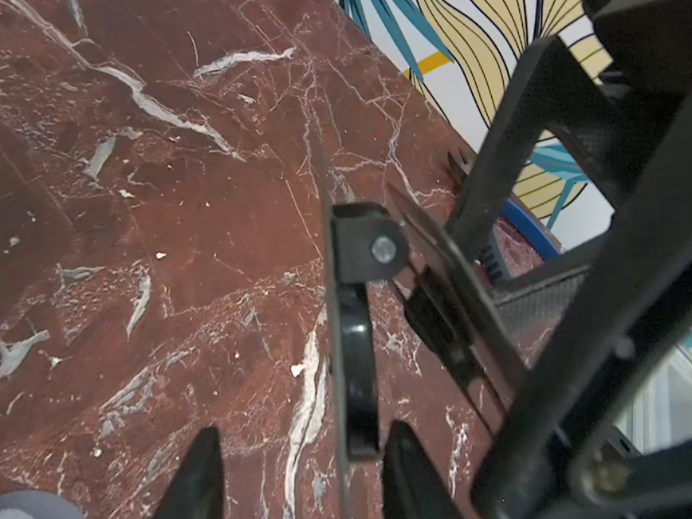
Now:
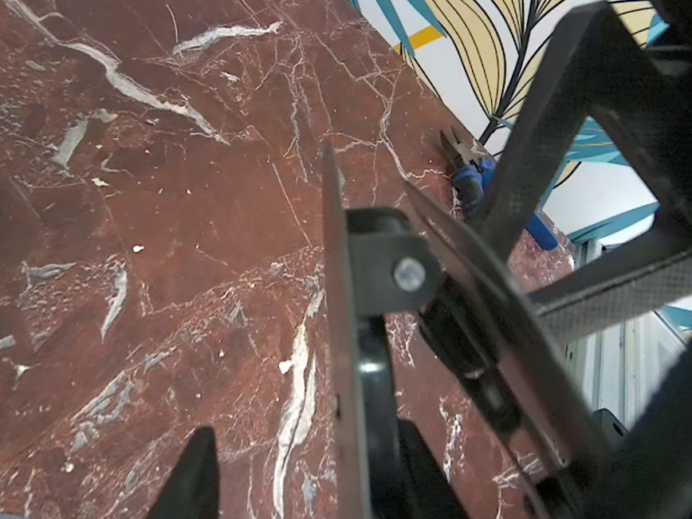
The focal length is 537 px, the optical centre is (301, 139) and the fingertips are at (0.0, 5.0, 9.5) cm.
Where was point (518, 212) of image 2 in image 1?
[487, 212]
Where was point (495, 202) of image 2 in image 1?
[466, 203]
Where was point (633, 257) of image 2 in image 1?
[586, 253]
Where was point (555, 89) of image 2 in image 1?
[515, 108]
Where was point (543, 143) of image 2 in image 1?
[505, 154]
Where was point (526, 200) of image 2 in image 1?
[493, 202]
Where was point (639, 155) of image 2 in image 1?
[589, 164]
